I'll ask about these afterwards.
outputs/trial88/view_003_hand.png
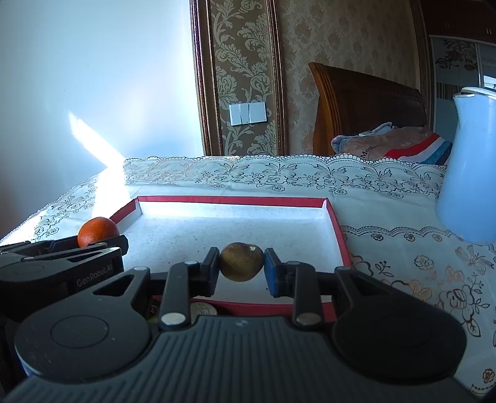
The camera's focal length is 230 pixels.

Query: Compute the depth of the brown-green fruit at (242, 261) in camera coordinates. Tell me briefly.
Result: Around 12.6 cm.
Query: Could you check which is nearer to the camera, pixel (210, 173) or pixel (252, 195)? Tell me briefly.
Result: It's pixel (252, 195).
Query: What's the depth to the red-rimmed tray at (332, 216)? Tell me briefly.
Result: Around 28.4 cm.
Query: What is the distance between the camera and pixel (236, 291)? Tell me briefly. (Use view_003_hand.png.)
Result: 22.2 cm or so.
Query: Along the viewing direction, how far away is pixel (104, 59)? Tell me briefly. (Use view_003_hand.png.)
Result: It's about 65.5 cm away.
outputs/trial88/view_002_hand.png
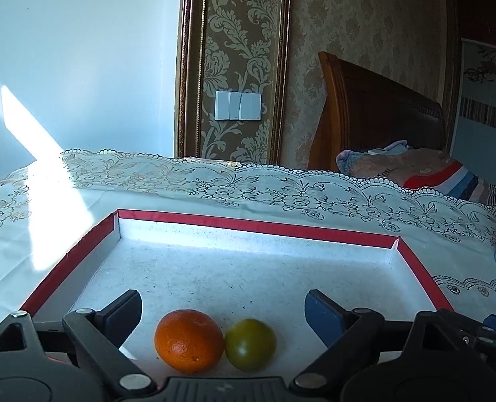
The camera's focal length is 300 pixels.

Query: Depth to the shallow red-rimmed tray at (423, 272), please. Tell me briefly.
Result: Maybe 24.9 cm.
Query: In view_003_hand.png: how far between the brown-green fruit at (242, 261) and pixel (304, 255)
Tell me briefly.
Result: Looks like 15.9 cm.
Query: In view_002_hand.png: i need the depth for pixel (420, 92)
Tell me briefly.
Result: Its depth is about 191.5 cm.
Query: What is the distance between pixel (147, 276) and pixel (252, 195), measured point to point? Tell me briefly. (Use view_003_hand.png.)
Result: ~35.3 cm
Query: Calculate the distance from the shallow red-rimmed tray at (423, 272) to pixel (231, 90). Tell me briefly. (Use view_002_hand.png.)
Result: Roughly 78.2 cm.
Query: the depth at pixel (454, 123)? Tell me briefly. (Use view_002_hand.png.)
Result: I'd estimate 264.2 cm.
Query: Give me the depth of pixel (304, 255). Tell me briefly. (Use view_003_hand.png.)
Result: Somewhere near 26.2 cm.
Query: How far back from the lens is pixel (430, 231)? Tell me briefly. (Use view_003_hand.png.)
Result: The depth is 25.9 cm.
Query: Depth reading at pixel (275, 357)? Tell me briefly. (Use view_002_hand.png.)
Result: Roughly 18.5 cm.
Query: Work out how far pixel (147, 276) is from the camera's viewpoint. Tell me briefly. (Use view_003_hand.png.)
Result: Pixel (147, 276) sits about 8.1 cm away.
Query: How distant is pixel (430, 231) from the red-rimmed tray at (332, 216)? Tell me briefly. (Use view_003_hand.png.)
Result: approx 17.3 cm
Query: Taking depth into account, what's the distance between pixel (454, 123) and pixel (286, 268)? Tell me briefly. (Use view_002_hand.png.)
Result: Around 338.5 cm, point to point.
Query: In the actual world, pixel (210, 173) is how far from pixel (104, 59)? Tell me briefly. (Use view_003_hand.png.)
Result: Estimated: 65.6 cm.
